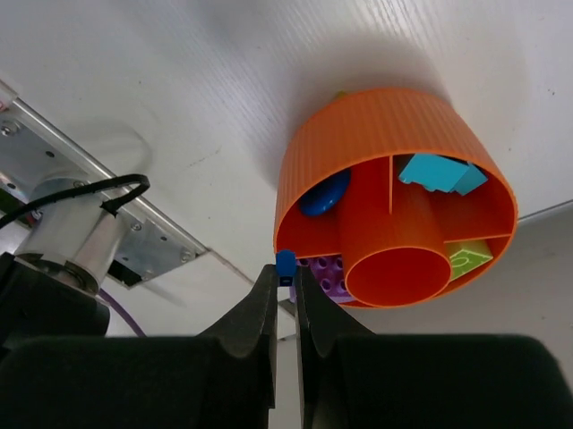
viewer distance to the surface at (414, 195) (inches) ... 8.6
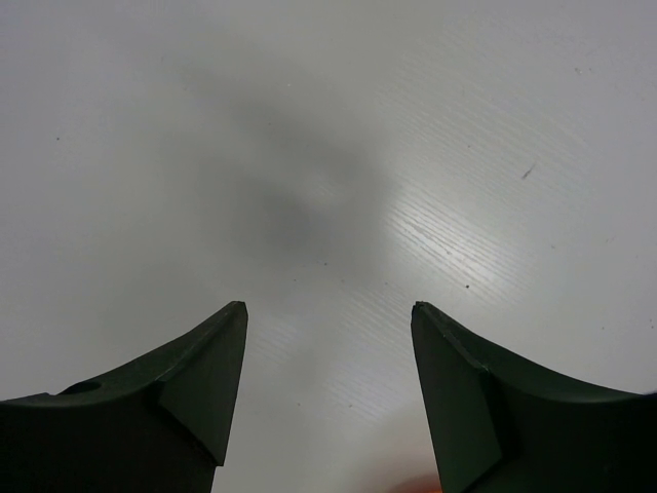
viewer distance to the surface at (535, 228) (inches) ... 11.4
